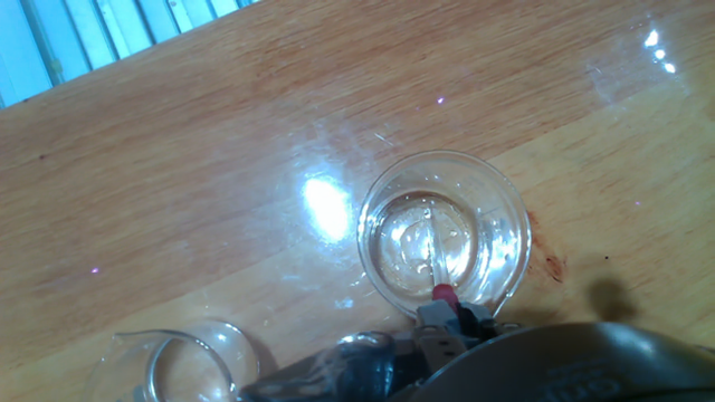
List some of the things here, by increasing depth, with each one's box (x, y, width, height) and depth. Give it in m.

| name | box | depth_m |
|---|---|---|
| clear glass beaker | [83, 320, 176, 82] | 0.320 |
| clear glass beaker | [358, 151, 173, 165] | 0.333 |

